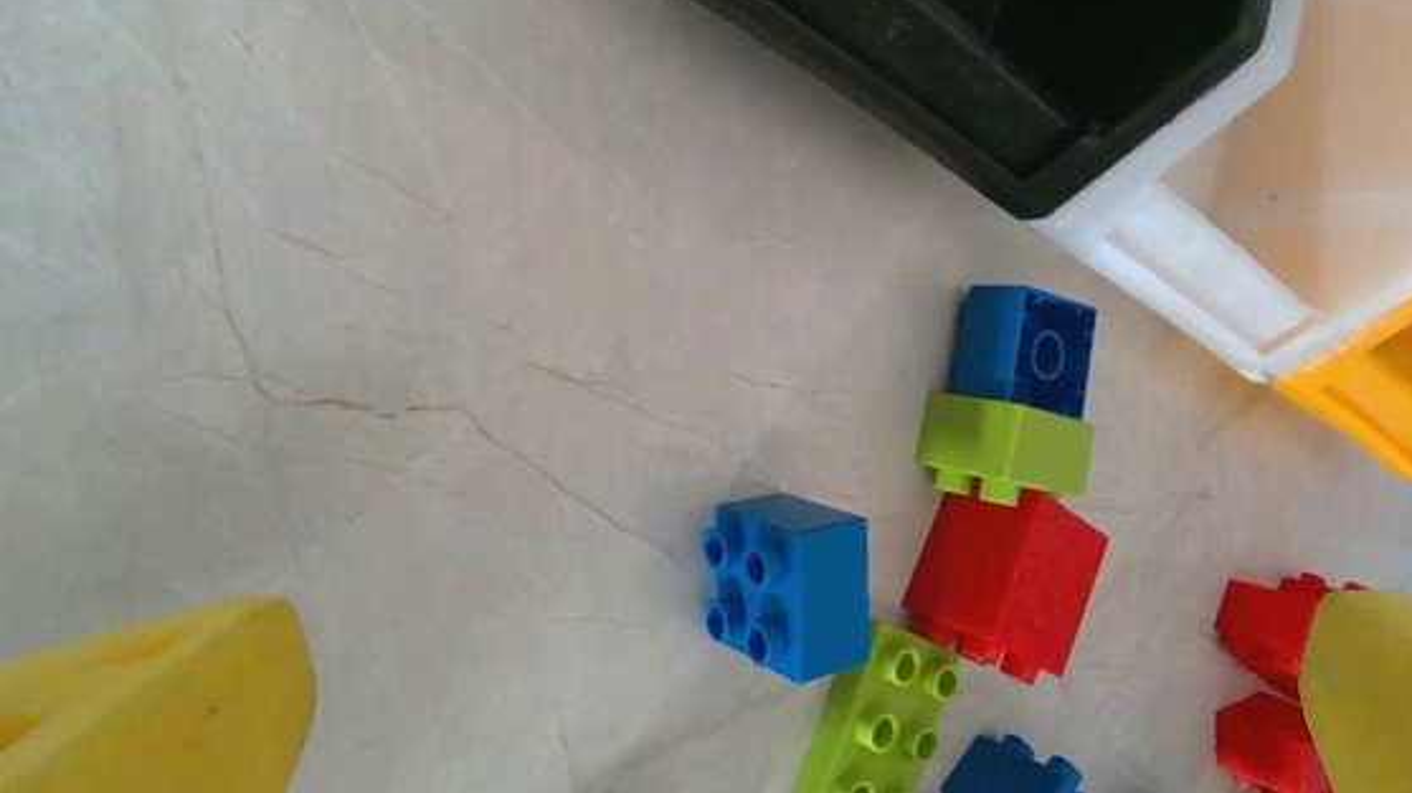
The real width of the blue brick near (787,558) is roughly 3.4 centimeters.
